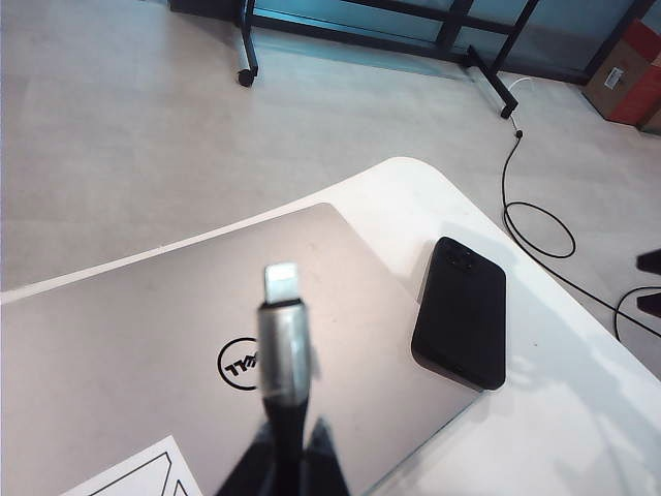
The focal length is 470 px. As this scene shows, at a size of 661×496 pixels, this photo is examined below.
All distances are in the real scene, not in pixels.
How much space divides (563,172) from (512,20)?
0.83 metres

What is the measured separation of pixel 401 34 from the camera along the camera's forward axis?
2.37 m

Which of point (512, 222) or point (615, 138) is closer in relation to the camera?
point (512, 222)

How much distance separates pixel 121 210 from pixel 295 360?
1305 mm

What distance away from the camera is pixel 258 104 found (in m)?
1.76

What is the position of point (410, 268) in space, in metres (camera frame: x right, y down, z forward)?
(0.071, 0.019, 0.469)

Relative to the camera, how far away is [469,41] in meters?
2.48

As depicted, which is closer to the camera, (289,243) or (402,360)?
(402,360)

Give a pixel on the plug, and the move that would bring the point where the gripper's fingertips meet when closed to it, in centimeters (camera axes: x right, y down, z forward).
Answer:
(282, 284), offset (-0.2, -3.1, 0.0)

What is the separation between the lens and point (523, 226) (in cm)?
172.6

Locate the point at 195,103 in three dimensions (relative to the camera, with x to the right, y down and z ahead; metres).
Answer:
(-0.503, -0.510, 1.649)

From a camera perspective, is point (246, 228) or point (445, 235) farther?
point (445, 235)

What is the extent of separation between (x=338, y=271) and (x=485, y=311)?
145 mm

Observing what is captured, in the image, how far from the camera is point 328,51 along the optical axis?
220.0 cm

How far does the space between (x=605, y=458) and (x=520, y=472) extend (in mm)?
90

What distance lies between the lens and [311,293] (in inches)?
15.21

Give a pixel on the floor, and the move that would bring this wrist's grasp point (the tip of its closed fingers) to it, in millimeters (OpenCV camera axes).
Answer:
(536, 218), offset (758, -155, 1691)

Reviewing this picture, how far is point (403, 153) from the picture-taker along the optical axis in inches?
71.96

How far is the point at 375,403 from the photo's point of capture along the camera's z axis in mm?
340

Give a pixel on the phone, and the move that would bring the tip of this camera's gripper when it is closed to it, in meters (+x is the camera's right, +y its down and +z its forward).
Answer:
[462,310], offset (0.120, 0.017, 0.328)
